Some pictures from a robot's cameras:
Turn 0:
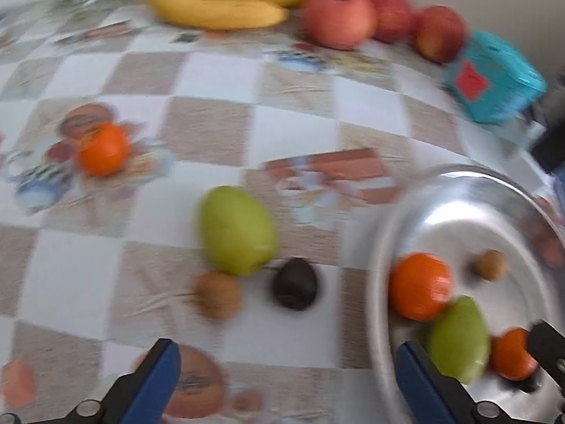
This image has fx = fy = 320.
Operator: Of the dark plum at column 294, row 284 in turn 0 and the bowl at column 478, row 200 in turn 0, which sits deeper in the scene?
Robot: the bowl
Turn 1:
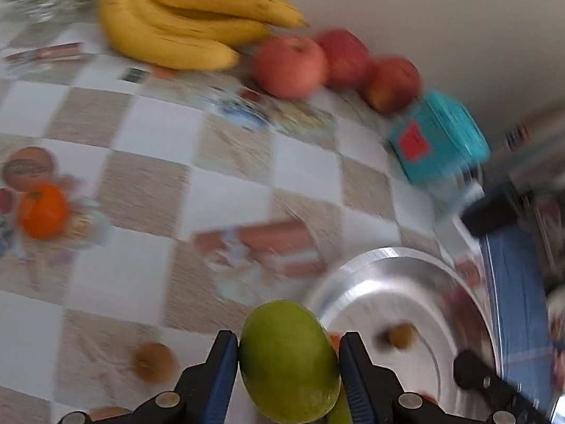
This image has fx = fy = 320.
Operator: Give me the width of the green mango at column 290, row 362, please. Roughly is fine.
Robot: 4 centimetres
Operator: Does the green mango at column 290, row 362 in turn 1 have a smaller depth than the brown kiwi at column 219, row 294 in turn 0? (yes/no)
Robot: yes
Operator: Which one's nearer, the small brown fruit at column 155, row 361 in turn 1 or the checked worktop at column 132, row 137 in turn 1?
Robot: the small brown fruit
